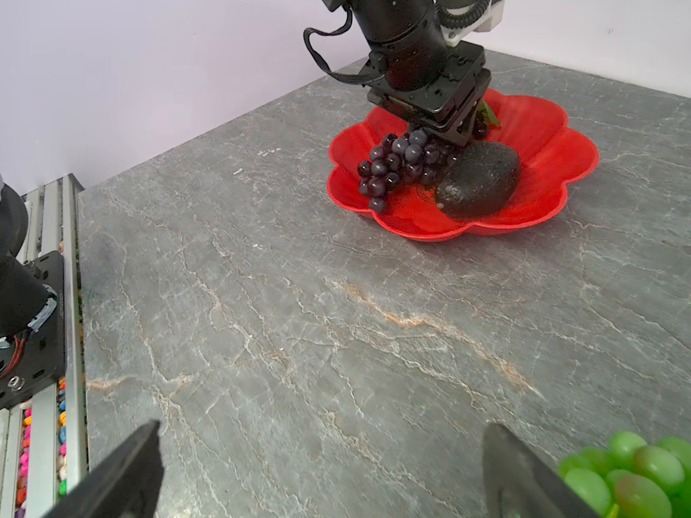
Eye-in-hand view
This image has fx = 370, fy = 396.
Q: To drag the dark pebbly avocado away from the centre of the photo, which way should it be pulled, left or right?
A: right
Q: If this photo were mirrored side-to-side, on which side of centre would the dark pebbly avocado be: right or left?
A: left
